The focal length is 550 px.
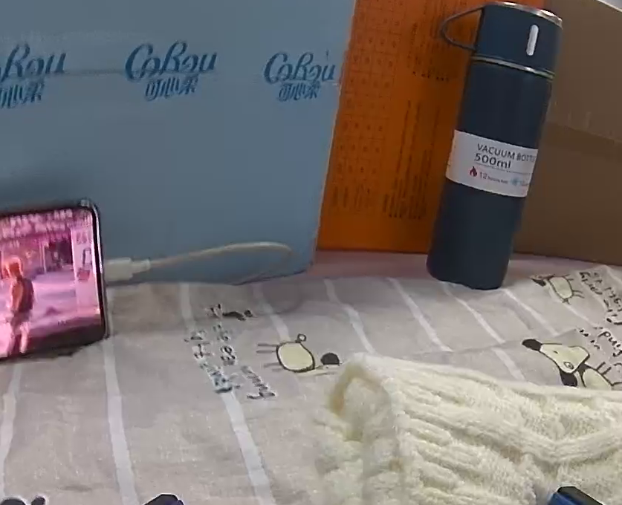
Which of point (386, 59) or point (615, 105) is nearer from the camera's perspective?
point (386, 59)

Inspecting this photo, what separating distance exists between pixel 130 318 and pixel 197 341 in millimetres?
45

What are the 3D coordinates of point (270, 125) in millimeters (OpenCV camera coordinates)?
(-27, -81, 346)

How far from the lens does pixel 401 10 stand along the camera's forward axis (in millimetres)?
416

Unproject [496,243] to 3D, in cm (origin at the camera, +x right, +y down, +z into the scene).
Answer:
(14.2, -0.9, 41.4)

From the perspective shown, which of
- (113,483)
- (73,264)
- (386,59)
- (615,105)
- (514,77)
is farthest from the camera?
(615,105)

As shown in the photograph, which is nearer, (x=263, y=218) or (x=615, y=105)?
(x=263, y=218)

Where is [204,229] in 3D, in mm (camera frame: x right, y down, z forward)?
(-66, -15, 340)

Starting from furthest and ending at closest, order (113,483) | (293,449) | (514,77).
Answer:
1. (514,77)
2. (293,449)
3. (113,483)

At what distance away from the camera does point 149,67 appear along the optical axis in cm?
28.8

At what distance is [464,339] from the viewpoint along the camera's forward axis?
0.316 metres

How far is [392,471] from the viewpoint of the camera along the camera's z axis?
0.390ft

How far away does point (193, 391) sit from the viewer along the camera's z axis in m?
0.232

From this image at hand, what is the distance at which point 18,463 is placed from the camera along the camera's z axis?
0.568 ft

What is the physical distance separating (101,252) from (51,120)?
0.076 meters

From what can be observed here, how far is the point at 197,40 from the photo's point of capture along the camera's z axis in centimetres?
29.9

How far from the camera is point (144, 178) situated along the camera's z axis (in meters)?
0.306

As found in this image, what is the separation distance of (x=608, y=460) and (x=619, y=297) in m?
0.365

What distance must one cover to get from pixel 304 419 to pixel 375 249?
280 mm

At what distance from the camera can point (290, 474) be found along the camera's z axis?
0.185 metres

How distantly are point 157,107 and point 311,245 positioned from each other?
0.510 feet

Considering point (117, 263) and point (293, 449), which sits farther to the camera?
point (117, 263)

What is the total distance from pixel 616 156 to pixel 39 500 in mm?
582
